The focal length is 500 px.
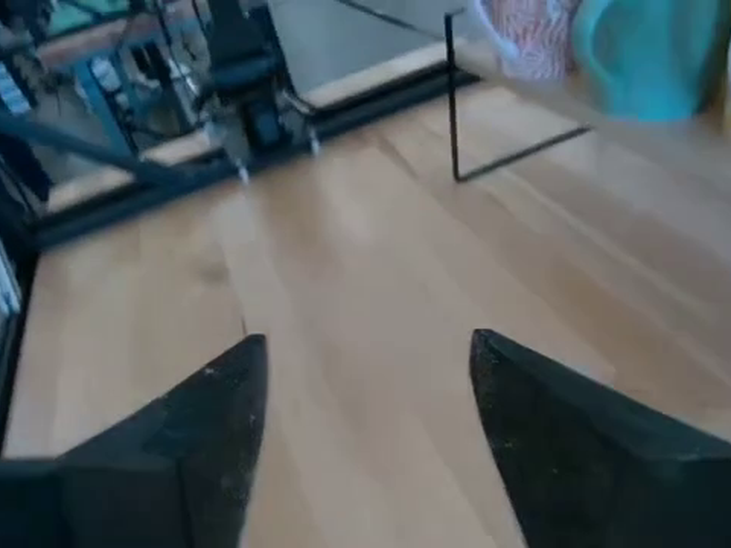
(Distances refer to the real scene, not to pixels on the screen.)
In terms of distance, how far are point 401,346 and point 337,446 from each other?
0.332 feet

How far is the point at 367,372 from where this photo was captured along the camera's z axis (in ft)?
1.32

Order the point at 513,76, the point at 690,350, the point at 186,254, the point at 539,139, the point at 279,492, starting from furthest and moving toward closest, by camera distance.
the point at 539,139
the point at 186,254
the point at 513,76
the point at 690,350
the point at 279,492

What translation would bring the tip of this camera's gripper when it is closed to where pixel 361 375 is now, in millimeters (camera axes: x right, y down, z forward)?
(-4, 63, 290)

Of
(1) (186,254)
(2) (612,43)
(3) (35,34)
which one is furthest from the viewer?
(3) (35,34)

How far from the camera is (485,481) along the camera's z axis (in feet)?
1.06

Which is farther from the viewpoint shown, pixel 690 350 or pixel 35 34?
pixel 35 34

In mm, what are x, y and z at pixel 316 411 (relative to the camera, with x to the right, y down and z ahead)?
(-39, 107, 381)

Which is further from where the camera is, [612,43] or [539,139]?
[539,139]

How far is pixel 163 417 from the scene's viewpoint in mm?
65

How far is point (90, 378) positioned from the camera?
1.459ft

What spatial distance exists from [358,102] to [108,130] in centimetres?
144.5

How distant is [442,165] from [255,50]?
26.9cm

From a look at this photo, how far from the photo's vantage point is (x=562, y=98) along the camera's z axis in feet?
1.21

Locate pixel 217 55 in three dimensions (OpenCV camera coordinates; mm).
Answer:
(-182, -267, 588)

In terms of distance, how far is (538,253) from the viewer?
18.44 inches

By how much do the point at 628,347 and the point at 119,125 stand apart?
6.284ft

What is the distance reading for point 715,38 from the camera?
282mm

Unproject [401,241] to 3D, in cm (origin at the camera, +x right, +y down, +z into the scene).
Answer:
(3.5, -3.4, 51.5)

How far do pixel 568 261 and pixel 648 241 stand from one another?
7.1cm

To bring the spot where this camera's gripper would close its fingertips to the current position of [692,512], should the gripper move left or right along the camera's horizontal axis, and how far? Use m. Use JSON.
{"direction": "right", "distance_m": 0.033}

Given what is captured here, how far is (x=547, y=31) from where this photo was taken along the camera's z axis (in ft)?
1.19

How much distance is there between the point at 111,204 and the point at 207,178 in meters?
0.14

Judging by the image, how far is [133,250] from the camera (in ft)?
1.94

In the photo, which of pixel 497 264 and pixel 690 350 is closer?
pixel 690 350

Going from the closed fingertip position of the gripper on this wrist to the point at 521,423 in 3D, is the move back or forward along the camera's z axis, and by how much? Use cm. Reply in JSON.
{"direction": "back", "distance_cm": 2.4}

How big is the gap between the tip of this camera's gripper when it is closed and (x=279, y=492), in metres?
0.27
